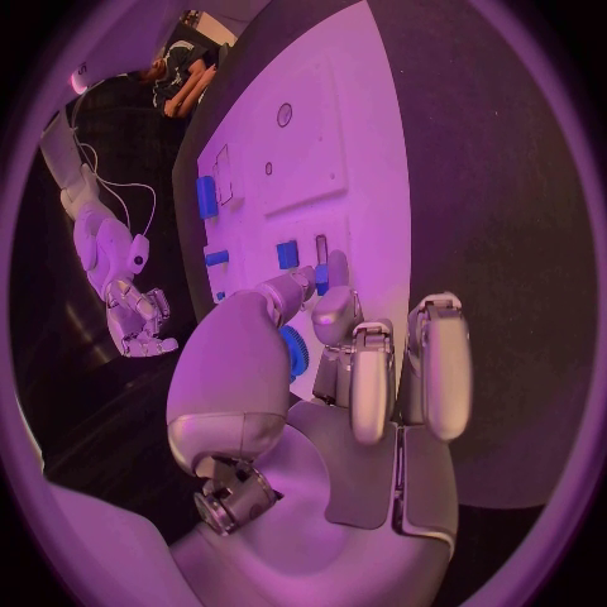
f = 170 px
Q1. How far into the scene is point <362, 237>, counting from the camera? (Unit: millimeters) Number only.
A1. 138

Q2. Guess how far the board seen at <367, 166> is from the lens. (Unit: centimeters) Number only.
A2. 11.7

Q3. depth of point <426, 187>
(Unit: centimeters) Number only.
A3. 9.7

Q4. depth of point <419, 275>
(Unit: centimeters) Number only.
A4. 11.9

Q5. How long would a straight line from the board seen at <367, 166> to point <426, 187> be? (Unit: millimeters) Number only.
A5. 49

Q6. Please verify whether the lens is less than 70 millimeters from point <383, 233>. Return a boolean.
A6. False

